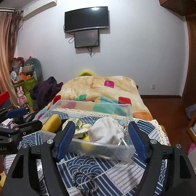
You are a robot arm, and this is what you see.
<question>Can the hand, opened 3.7 inches, get around the white cloth pouch near column 106, row 132? (yes/no)</question>
<answer>yes</answer>
<question>Which lies at the greater depth: the colourful blanket near column 100, row 89 or the blue patterned cloth near column 116, row 173?</question>
<answer>colourful blanket</answer>
<question>So how far away from us is the white cloth pouch near column 106, row 132 in this picture in inches? Just the number.</question>
<answer>7.3</answer>
<question>How far is the colourful blanket near column 100, row 89 from the white cloth pouch near column 106, row 132 in inches? Just the number.</question>
<answer>21.0</answer>
